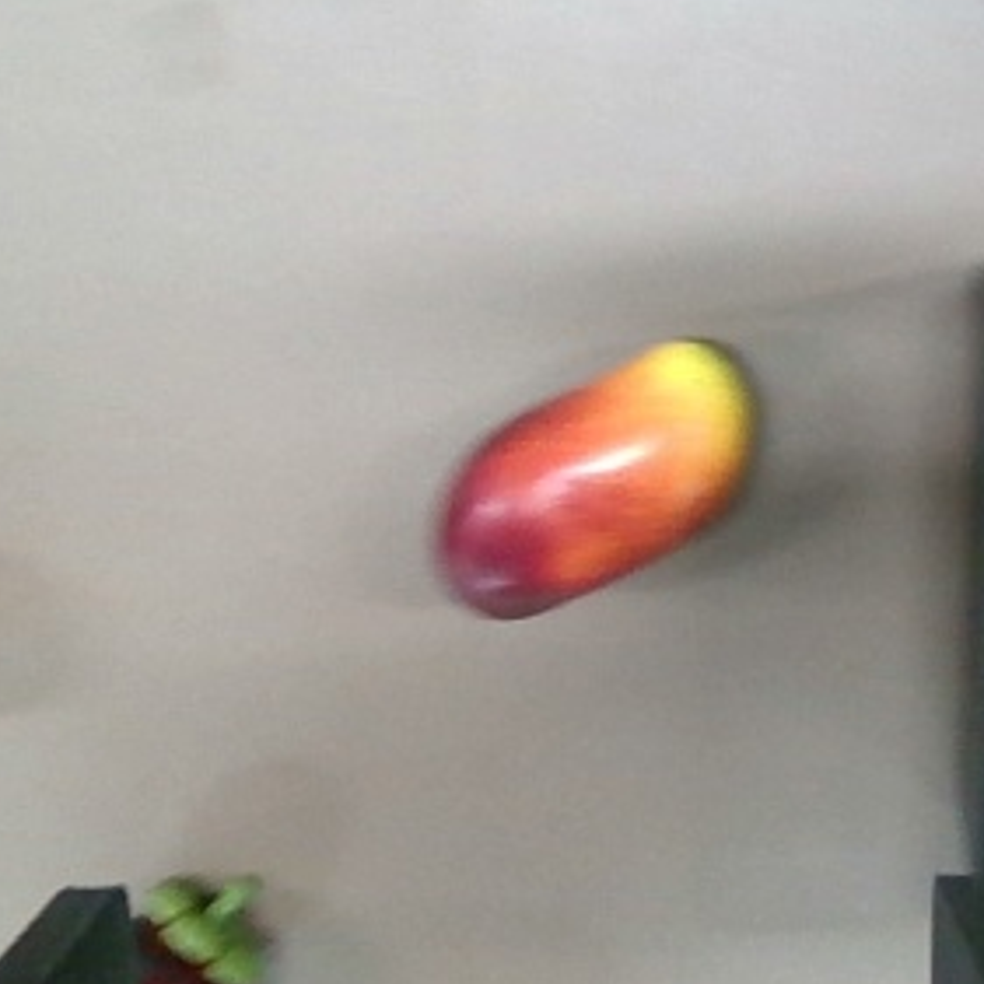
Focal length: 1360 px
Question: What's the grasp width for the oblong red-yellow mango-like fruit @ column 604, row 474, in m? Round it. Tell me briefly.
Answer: 0.06 meters or so.

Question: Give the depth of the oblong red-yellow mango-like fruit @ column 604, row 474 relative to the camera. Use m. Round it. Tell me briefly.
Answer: 0.44 meters from the camera.

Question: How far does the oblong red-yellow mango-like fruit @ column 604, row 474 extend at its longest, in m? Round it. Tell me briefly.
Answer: About 0.12 meters.

